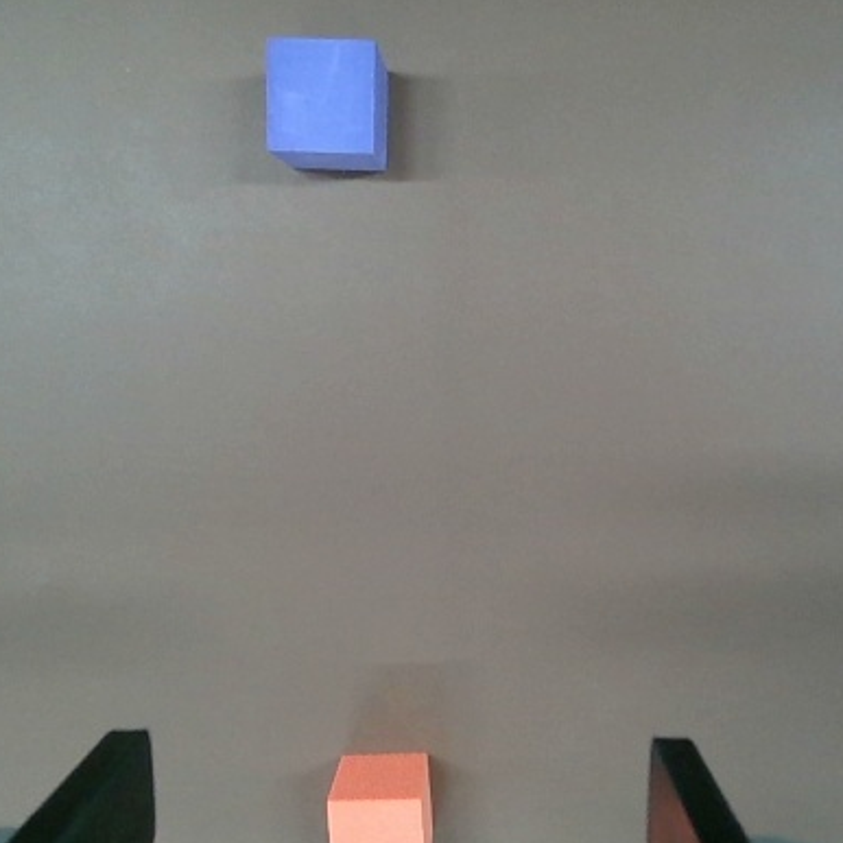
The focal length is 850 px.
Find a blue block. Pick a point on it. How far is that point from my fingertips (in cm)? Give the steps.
Where the fingertips would meet: at (408, 752), depth ≈ 16.4 cm
Blue block: at (324, 86), depth ≈ 45.5 cm
Forward = object depth - fingertip depth = 45.5 - 16.4 = 29.1 cm
Right of the fingertips ≈ -6.5 cm
Down from the fingertips ≈ -25.4 cm
Straight-line distance = √(forward² + right² + down²) = √(29.1² + (-6.5)² + (-25.4)²) = 39.2 cm
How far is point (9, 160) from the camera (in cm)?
52.3
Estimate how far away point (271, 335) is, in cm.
53.9
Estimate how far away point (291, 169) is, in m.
0.522
